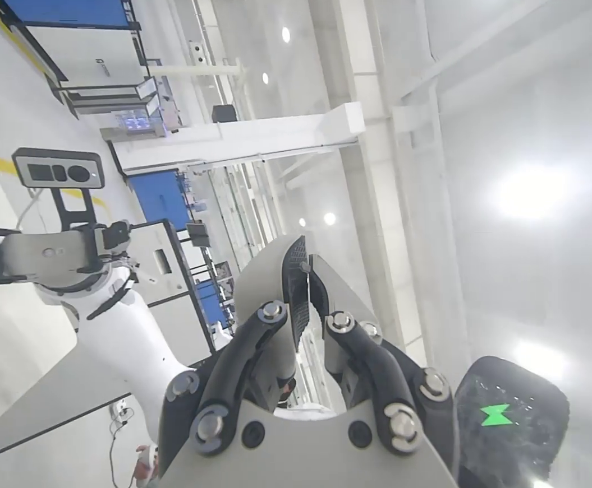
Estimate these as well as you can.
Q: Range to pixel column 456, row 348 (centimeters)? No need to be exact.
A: I'd estimate 302 cm.
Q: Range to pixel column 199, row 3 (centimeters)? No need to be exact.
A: I'd estimate 379 cm.
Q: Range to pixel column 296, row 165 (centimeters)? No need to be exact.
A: I'd estimate 417 cm.
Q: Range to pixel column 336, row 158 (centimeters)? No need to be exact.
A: I'd estimate 345 cm.
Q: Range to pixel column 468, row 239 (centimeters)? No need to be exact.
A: I'd estimate 258 cm.
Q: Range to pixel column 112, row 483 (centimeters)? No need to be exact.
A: I'd estimate 151 cm.
